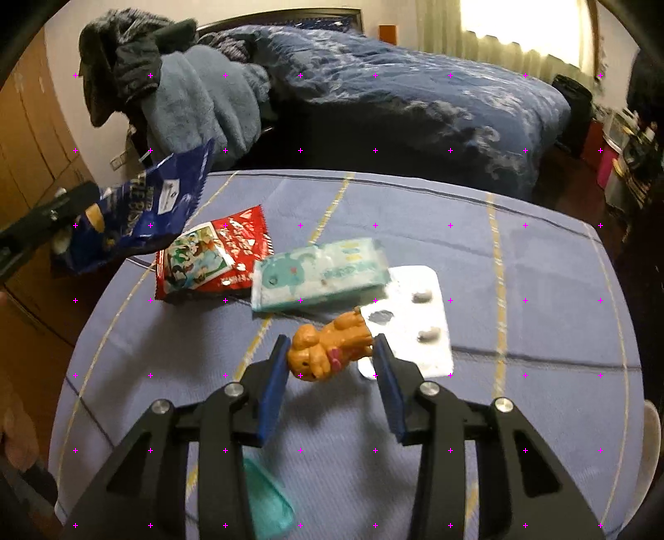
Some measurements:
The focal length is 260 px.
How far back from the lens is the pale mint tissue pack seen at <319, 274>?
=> 0.166m or so.
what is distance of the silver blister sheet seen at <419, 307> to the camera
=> The camera is 0.163m from the silver blister sheet seen at <419, 307>.
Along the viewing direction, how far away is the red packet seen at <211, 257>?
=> About 0.178m.
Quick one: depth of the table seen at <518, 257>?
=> Its depth is about 0.181m.
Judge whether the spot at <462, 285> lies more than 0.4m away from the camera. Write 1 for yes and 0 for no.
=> 0
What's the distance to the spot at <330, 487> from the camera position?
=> Maybe 0.102m.
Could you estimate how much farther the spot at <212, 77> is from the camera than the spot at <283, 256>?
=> Looks like 0.236m.
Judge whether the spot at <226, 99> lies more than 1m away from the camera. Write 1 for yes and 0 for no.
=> 0
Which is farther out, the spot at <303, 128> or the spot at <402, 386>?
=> Probably the spot at <303, 128>.
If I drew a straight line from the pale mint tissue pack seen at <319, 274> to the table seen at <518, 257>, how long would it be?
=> Straight line: 0.172m.
